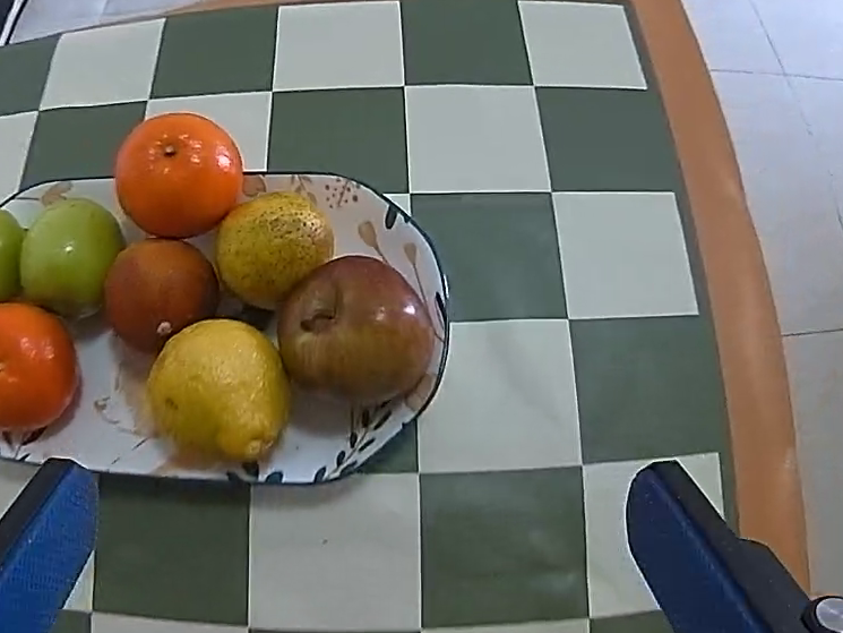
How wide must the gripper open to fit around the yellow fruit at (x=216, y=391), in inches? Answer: about 2.3 in
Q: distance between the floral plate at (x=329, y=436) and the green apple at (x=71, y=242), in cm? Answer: about 15.2 cm
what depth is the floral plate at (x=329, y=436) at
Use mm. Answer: about 314 mm
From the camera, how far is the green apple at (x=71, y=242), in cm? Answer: about 31.4 cm
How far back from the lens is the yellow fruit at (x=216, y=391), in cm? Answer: about 26.9 cm
